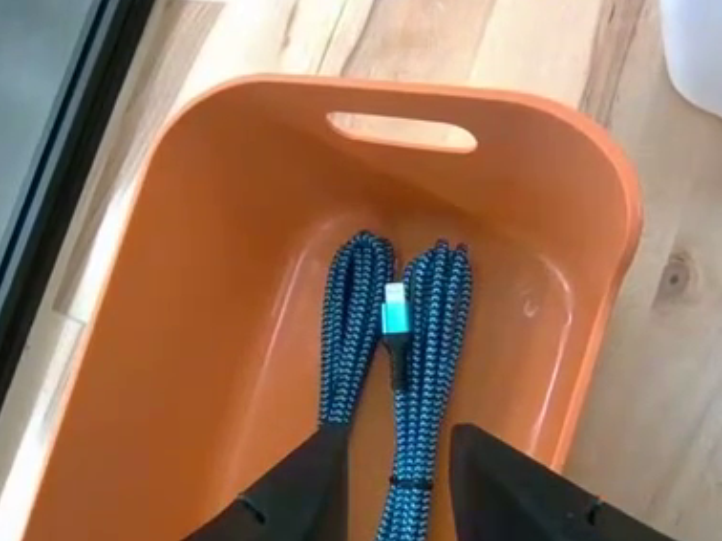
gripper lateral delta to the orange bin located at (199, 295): 0.060 m left.
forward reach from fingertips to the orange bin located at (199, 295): 0.118 m.
